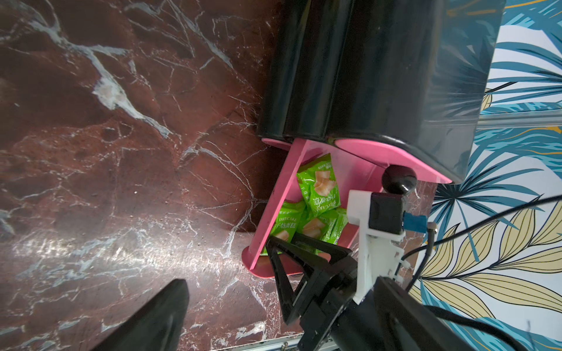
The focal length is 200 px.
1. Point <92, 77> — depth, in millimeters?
168 millimeters
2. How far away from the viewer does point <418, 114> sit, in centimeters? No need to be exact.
13 centimeters
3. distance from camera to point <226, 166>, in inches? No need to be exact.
10 inches
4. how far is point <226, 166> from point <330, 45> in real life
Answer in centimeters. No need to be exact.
17 centimeters
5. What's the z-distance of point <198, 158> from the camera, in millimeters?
227 millimeters
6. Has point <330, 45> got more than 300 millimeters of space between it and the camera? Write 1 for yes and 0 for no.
0
